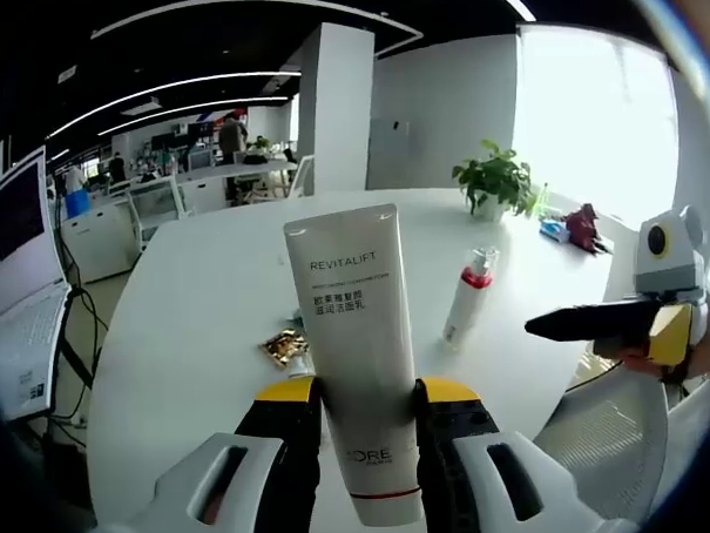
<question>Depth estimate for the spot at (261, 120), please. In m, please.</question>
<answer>Around 5.194 m</answer>
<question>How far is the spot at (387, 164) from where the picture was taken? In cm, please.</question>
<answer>Around 339.1 cm</answer>
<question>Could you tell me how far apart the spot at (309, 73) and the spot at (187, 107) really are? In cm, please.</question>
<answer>Around 396.4 cm</answer>
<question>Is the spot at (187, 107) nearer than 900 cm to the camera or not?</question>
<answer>Yes</answer>
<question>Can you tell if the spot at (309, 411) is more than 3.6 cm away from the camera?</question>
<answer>Yes</answer>
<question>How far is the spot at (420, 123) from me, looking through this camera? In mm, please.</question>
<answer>Around 2823 mm</answer>
